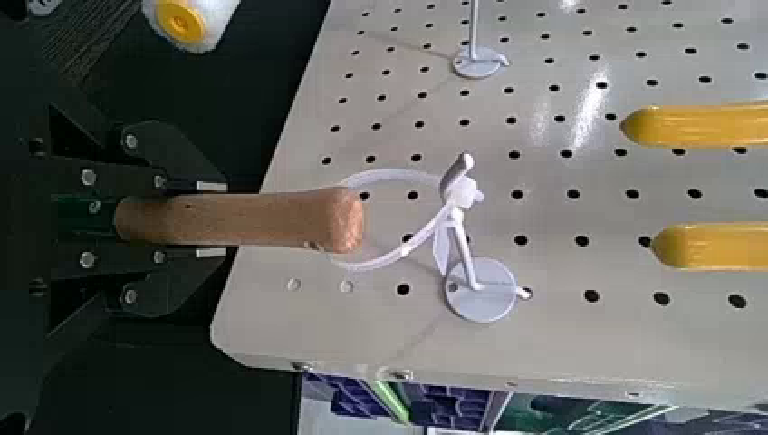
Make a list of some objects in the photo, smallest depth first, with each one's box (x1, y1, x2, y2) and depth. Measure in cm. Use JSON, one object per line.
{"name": "yellow handle", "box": [652, 221, 768, 272], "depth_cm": 9.1}
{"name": "yellow handle", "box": [621, 102, 768, 149], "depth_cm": 10.7}
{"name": "white plastic hook stand", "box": [433, 154, 531, 323], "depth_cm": 18.4}
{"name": "white plastic hook stand", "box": [453, 0, 509, 78], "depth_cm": 28.0}

